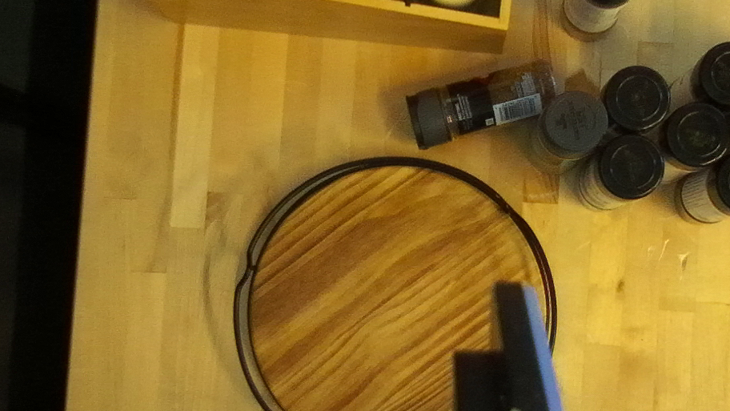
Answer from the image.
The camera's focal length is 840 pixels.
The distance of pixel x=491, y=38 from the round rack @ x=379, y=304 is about 219mm.
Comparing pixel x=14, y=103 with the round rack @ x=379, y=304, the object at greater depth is pixel x=14, y=103.
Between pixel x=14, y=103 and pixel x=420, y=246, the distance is 471mm.
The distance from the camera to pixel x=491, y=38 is 640mm.
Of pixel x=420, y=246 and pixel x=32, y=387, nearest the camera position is pixel x=420, y=246.
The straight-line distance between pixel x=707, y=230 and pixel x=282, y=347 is 347mm.
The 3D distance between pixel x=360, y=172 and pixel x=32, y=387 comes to 482mm.
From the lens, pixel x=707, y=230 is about 650mm away.
